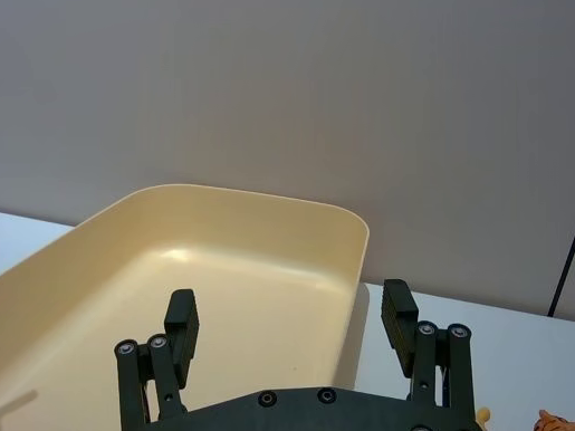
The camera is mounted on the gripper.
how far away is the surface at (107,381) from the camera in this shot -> 33.8cm.
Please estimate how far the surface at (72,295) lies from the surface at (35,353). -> 5.5cm.
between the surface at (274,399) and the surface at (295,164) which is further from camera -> The surface at (295,164).
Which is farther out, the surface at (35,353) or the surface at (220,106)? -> The surface at (220,106).
